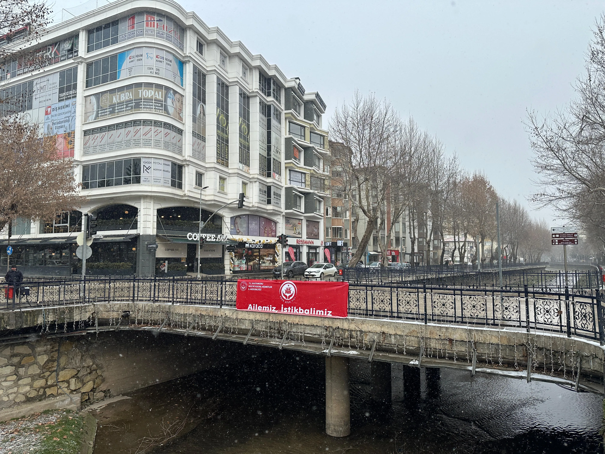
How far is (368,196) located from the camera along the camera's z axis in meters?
27.1

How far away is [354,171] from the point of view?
25.5m

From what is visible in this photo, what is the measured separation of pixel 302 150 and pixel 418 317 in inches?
1791

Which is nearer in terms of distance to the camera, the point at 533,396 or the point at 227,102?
the point at 533,396

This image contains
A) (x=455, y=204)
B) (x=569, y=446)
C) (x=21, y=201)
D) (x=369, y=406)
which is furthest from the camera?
(x=455, y=204)

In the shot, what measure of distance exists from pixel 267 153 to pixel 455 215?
75.2ft

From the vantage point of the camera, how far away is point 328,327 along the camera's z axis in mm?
10477

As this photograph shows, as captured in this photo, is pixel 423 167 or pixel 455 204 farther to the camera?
pixel 455 204

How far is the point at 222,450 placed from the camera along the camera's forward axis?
1033cm

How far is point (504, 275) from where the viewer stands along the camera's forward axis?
99.1 ft

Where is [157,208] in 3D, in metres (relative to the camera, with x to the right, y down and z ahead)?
(-12.46, -1.58, 32.25)

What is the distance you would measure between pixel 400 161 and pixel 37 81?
35.5m

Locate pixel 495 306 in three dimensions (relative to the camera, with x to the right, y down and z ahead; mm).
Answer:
(6293, 2603, 12258)

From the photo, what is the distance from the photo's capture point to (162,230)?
32.3m

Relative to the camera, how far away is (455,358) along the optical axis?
880cm

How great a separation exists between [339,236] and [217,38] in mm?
34552

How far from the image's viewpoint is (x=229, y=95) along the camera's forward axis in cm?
4012

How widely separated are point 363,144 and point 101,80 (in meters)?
24.3

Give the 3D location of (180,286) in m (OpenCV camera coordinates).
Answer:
(-4.39, 2.14, 13.58)

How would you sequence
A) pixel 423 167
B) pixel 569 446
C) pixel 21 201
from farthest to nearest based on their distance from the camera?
pixel 423 167
pixel 21 201
pixel 569 446

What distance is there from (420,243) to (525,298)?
71165mm

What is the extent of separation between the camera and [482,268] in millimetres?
41719

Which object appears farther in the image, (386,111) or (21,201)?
(386,111)
